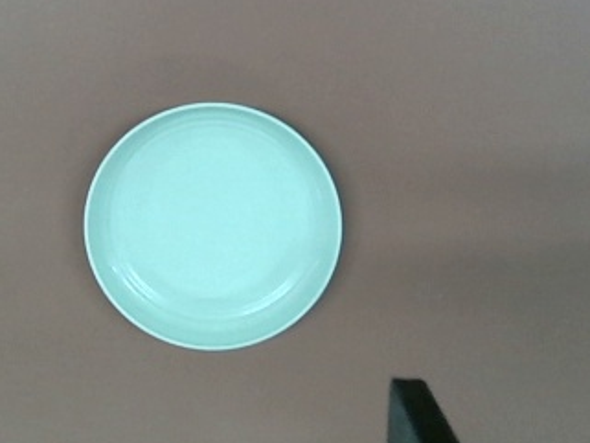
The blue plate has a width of 197 millimetres.
